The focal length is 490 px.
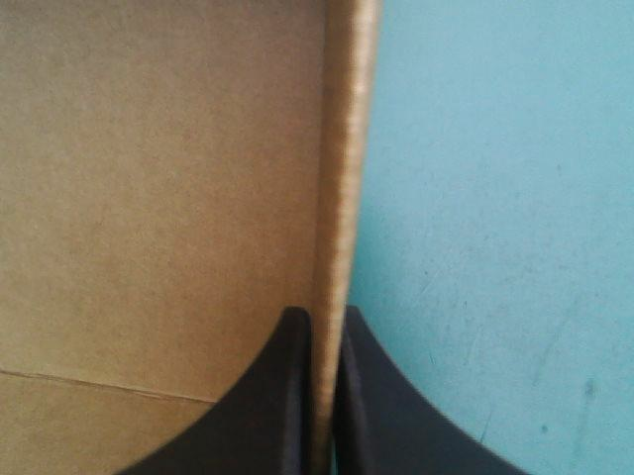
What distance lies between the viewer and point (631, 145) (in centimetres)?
33.4

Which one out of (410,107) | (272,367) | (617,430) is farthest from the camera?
(410,107)

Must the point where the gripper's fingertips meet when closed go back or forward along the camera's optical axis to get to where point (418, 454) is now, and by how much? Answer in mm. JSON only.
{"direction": "back", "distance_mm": 59}

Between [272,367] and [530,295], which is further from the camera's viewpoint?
[530,295]

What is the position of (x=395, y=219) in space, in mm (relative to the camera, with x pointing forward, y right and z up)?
(341, 56, -3)

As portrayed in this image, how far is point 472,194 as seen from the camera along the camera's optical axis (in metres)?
0.34

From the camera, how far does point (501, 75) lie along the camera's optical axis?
0.36 m

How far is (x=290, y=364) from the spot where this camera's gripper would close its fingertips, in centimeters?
3.3

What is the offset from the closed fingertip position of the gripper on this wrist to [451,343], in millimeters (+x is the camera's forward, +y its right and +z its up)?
(196, 86, -52)

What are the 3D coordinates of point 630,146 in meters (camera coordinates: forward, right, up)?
(0.334, 0.213, 0.046)

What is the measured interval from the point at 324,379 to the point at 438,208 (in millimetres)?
255

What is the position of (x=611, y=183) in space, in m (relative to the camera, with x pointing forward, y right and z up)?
(0.330, 0.197, 0.021)

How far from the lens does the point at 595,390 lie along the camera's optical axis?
0.30 meters

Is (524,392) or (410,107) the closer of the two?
(524,392)

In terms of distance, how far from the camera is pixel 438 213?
33.9 cm

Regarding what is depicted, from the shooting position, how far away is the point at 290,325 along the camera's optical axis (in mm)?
106

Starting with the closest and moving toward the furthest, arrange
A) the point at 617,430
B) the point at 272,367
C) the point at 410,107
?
the point at 272,367 < the point at 617,430 < the point at 410,107

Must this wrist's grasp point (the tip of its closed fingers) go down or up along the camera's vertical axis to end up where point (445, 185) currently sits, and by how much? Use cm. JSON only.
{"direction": "up", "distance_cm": 5.2}

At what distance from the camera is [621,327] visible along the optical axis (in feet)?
1.01

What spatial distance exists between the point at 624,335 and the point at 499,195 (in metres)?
0.11

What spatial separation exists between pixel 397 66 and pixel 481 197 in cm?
11.7

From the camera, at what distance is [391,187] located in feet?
1.14

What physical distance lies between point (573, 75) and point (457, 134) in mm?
92

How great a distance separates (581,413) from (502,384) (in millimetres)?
47

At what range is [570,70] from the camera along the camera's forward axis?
1.156 ft

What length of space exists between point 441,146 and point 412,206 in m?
0.05
